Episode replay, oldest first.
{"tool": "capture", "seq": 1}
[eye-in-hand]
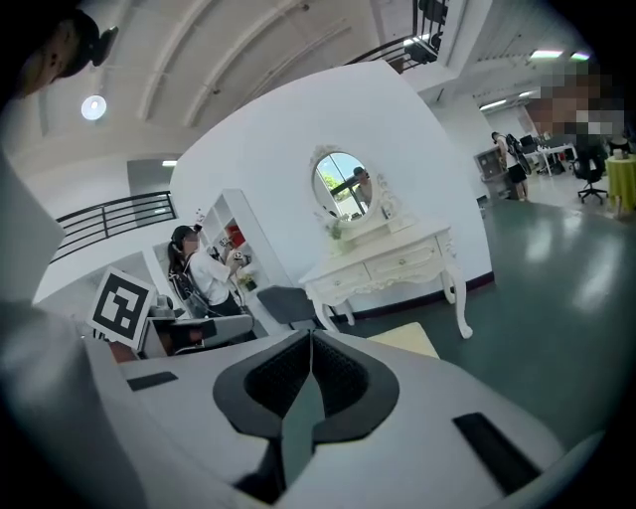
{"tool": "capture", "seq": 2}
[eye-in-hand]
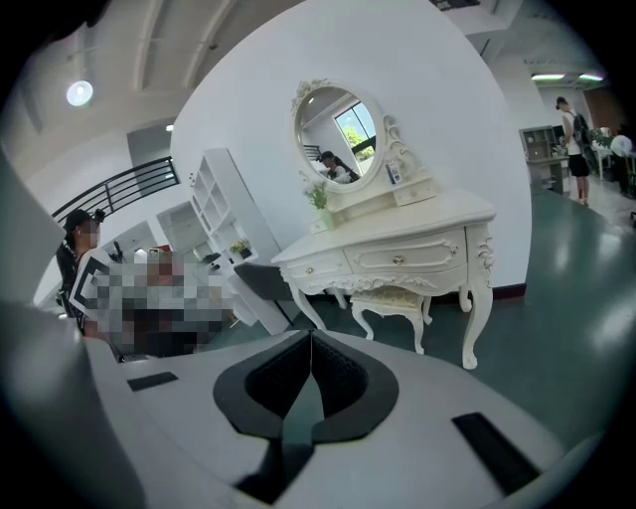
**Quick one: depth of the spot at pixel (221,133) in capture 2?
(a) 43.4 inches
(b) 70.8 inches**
a

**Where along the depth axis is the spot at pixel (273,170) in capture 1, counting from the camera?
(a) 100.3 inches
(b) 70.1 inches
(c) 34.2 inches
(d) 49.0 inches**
d

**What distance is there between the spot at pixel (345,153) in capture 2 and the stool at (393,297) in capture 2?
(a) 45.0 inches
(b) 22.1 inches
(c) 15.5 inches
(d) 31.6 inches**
d

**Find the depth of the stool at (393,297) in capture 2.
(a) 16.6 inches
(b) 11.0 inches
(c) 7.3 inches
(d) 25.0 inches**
d

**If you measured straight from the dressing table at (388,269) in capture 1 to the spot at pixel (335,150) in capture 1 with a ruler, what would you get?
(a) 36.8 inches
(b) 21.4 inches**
a

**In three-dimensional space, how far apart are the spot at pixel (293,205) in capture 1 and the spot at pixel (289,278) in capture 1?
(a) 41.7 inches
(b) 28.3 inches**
b

